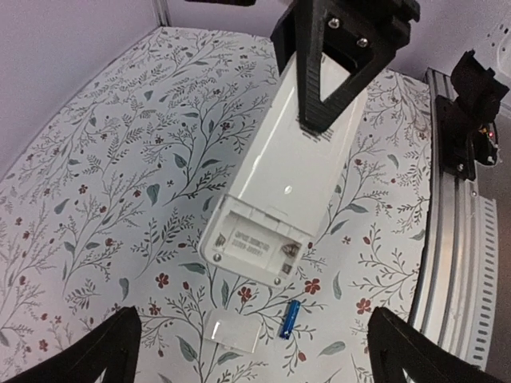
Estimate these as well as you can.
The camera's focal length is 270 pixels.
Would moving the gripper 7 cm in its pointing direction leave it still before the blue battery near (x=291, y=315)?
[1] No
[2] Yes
2
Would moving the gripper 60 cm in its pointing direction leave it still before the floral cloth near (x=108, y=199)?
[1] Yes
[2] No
2
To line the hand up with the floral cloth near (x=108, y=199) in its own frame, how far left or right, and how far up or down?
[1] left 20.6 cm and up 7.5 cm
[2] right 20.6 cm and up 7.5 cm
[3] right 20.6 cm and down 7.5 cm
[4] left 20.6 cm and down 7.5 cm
4
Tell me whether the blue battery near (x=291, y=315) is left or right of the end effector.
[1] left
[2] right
2
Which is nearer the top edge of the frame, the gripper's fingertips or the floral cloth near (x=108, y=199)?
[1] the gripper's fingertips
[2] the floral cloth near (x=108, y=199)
2
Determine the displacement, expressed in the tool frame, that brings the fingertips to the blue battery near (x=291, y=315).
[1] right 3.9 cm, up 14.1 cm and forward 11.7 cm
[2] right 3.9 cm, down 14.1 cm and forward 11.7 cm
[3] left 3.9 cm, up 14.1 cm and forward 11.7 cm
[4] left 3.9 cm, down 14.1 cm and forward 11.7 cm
2
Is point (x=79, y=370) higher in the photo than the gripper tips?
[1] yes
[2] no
2
